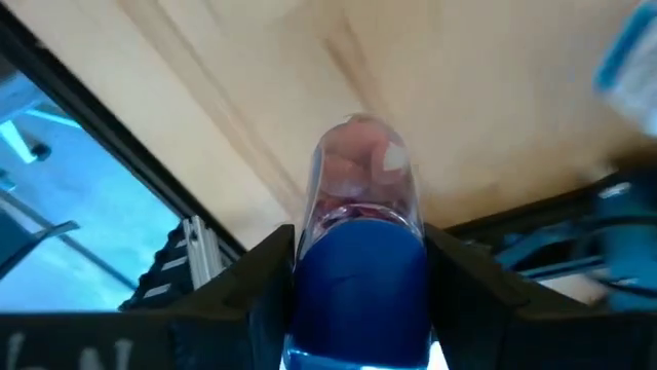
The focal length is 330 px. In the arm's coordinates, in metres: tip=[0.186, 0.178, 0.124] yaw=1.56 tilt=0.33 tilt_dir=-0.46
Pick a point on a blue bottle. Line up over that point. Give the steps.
Blue bottle: at (358, 242)
Where the gripper would land: (374, 95)
Offset right in the picture ≈ 0.001 m
Offset up in the picture ≈ 0.021 m, ignoring height (the point only appears below the landing spot because of the viewpoint)
Picture right, in the arm's axes = (cos(yaw), sin(yaw)) = (cos(1.56), sin(1.56)) = (0.011, 1.000)
Picture up, in the arm's axes = (-sin(yaw), cos(yaw)) = (-1.000, 0.011)
Move = offset right × picture right + offset up × picture up = 0.001 × (0.011, 1.000) + 0.021 × (-1.000, 0.011) = (-0.021, 0.001) m
New position = tip + move = (0.186, 0.178) + (-0.021, 0.001) = (0.165, 0.179) m
Distance to move = √((-0.021)² + 0.001²) = 0.021 m
Already lined up (within 0.02 m)? 0.021 ≥ 0.02, so no
